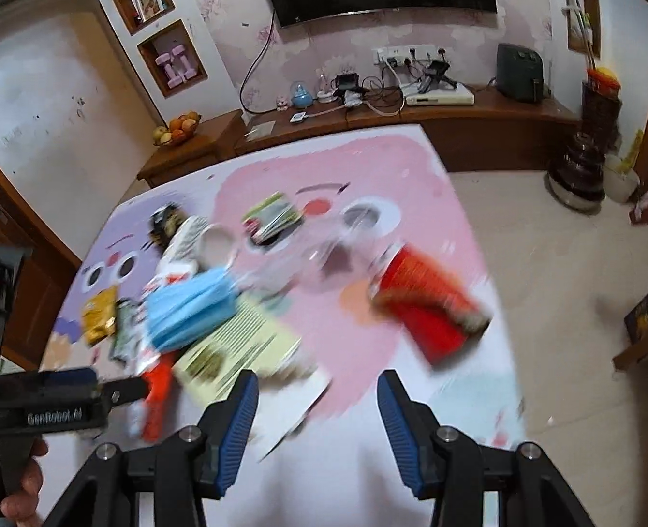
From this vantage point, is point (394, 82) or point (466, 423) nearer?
point (466, 423)

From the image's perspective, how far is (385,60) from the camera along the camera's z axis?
1.22 meters

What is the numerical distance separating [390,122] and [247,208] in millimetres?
1012

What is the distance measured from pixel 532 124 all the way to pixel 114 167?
9.905 ft

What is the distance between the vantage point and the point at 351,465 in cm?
16.8

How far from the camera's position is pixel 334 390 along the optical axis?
20.8 centimetres

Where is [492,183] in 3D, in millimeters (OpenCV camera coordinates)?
(823, -418, 1258)

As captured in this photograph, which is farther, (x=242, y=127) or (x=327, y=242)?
(x=242, y=127)

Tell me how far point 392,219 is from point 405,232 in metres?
0.02

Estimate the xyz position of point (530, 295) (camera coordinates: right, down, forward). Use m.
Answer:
(0.737, 0.092, 0.867)

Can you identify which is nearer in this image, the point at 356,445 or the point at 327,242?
the point at 356,445

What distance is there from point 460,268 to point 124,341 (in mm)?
366

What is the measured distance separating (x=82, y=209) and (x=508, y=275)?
2.72m

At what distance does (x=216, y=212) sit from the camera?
0.40 metres

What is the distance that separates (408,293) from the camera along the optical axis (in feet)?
0.68

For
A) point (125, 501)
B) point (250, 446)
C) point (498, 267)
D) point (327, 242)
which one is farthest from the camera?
point (498, 267)

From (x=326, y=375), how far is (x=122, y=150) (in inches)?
115.63

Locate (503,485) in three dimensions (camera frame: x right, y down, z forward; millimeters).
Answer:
(53, 62, 55)

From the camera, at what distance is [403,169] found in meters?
0.37

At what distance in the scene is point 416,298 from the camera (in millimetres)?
204

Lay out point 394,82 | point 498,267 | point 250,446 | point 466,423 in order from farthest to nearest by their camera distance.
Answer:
1. point 394,82
2. point 498,267
3. point 250,446
4. point 466,423

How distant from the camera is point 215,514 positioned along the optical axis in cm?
15.6

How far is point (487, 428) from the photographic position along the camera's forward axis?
0.526ft
